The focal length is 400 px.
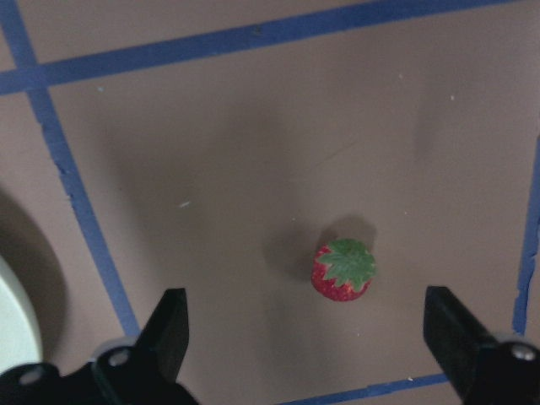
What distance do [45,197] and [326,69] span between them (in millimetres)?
148

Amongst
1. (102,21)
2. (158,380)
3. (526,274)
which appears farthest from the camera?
(526,274)

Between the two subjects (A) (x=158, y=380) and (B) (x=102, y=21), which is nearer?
(A) (x=158, y=380)

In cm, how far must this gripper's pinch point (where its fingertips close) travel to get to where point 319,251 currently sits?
4.7

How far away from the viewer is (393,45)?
6.94 inches

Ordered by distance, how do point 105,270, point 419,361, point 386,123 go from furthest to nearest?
point 419,361, point 105,270, point 386,123

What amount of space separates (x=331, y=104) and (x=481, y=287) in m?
0.148

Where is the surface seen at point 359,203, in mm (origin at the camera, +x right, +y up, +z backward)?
(44, -1, -208)

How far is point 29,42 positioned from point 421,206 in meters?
0.200

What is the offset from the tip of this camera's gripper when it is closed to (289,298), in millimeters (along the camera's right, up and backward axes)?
(-4, -18, -71)

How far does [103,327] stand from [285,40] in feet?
0.610

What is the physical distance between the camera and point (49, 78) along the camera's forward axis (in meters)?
0.171

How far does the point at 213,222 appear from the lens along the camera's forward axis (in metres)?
0.206

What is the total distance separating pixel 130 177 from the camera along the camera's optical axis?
192mm

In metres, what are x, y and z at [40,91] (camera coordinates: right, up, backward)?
(-0.104, 0.048, -0.173)

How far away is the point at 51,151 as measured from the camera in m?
0.184

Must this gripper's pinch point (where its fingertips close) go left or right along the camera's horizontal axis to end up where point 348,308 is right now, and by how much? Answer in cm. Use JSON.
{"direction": "right", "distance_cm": 3.2}

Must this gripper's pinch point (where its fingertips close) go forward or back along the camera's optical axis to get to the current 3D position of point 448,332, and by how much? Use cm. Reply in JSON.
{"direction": "back", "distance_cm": 3.6}

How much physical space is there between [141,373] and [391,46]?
161 millimetres

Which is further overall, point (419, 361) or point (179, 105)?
point (419, 361)

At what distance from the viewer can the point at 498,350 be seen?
10.2 cm

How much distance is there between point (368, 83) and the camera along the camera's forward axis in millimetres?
182

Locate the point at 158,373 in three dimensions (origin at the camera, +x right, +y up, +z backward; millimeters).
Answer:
(-29, -41, -95)

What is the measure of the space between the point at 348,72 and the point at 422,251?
0.110 m

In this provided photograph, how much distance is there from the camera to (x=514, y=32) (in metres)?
0.178

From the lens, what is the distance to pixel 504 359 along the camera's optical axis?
9.7 centimetres

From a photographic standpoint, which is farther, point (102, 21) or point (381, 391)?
point (381, 391)
